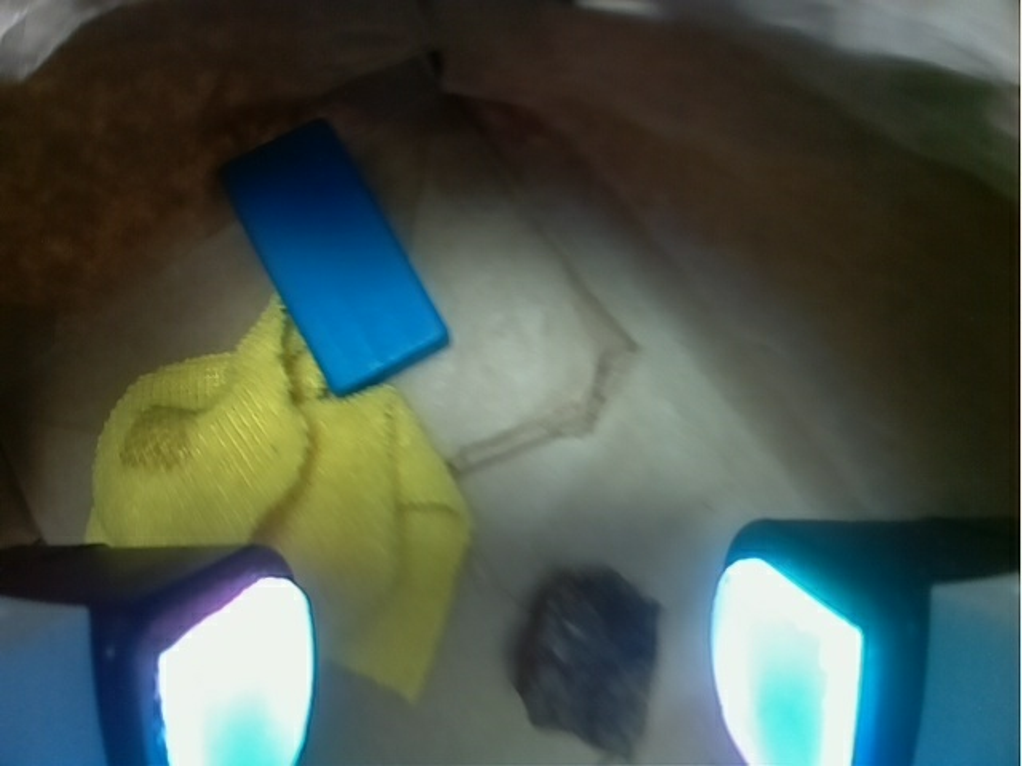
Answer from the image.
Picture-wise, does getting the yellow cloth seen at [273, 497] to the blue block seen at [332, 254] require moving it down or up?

up

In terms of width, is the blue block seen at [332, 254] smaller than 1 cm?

no

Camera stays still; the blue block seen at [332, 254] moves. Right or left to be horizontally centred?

right

